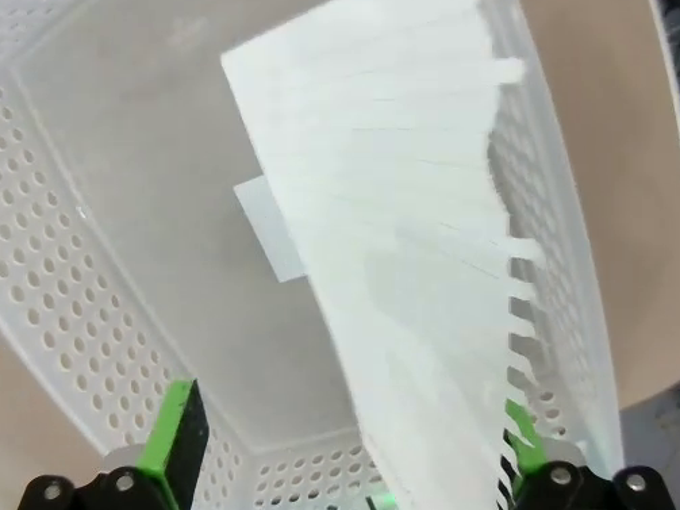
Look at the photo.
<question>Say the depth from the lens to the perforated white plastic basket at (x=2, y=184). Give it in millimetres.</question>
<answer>177 millimetres</answer>
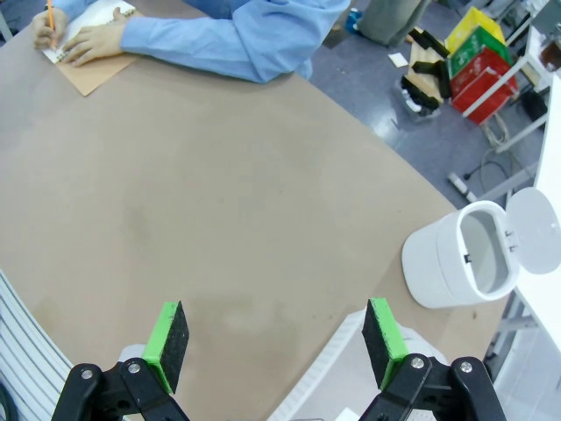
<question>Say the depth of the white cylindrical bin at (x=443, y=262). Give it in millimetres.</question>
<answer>373 millimetres</answer>
